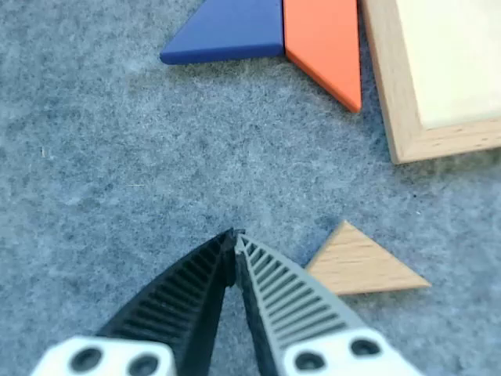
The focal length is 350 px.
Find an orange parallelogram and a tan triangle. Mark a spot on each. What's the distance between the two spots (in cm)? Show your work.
Orange parallelogram: at (321, 27), depth ≈ 12.0 cm
Tan triangle: at (350, 264), depth ≈ 11.6 cm
Gap in the image plane ≈ 8.0 cm
Depth gap = 12.0 - 11.6 = 0.4 cm
Distance = sqrt(gap in the image plane^2 + depth gap^2) = sqrt(8.0^2 + 0.4^2) = 8.0 cm
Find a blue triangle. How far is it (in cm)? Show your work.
Location: (227, 29)
Opposite edges: (177, 33), (282, 25)
Span in the image = sqrt((282 - 177)^2 + (33 - 25)^2) = 105 px
Actual span ≈ 3.8 cm
Depth = focal length * actual span / span in the image = 350 * 3.8 / 105 = 12.7 cm
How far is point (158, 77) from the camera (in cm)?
13.5
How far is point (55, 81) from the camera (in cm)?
14.1
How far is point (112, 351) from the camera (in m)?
0.073
